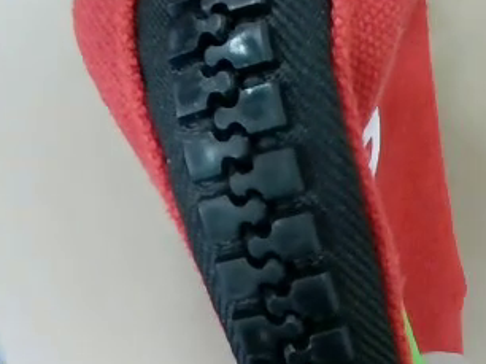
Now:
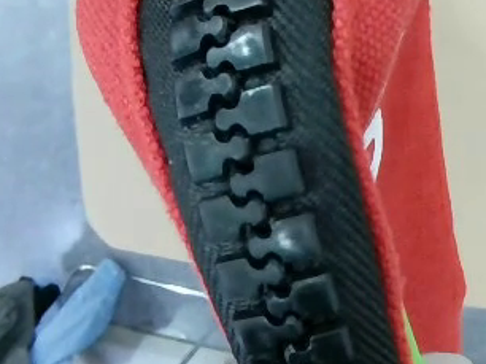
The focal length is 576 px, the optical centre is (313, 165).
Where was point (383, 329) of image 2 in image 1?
on the gripper
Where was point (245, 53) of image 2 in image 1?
moved
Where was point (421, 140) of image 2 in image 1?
moved
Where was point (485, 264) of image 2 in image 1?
out of view
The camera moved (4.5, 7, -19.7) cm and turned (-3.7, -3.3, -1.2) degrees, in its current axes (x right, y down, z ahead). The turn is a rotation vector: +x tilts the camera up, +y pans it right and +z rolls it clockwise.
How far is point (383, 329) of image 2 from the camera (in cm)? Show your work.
In image 1: it moves with the camera, so can't triangulate
Estimated depth ≈ 7.2 cm
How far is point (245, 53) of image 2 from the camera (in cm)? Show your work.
In image 1: it moved, so can't triangulate
Estimated depth ≈ 6.4 cm
